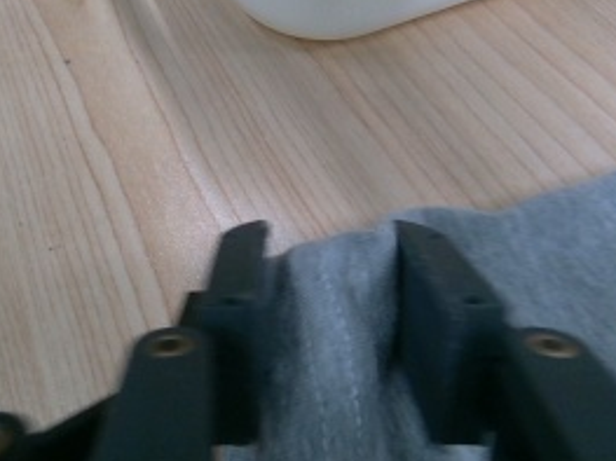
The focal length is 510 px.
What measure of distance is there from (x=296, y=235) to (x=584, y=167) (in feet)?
0.260

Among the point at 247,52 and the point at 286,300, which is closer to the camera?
the point at 286,300

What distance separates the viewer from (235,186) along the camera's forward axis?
132 mm

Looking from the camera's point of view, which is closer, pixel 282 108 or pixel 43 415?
pixel 43 415

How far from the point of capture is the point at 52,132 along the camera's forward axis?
140 millimetres

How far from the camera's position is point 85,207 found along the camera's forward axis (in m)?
0.128

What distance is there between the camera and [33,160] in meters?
0.135

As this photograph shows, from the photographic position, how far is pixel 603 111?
0.148m

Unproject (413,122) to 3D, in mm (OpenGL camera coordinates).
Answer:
(29, 30, -145)

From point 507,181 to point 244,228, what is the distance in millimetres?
75

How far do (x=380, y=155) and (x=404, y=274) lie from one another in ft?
0.180

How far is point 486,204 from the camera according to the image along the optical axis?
0.423ft

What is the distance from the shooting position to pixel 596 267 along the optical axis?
0.330 feet

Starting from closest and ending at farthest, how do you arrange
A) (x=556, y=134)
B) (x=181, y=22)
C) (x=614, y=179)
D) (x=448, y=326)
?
1. (x=448, y=326)
2. (x=614, y=179)
3. (x=556, y=134)
4. (x=181, y=22)

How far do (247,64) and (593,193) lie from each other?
0.331ft

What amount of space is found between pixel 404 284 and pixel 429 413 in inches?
0.87

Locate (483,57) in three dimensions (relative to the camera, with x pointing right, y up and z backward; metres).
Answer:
(0.054, 0.054, -0.159)

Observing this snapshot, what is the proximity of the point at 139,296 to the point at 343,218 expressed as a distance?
52 mm

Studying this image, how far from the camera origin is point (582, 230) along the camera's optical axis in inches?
4.14

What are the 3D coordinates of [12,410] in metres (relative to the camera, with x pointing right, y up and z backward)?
(-0.061, -0.037, -0.102)

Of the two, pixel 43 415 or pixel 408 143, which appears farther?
pixel 408 143

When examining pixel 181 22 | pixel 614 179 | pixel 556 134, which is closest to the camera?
pixel 614 179

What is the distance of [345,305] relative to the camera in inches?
3.64
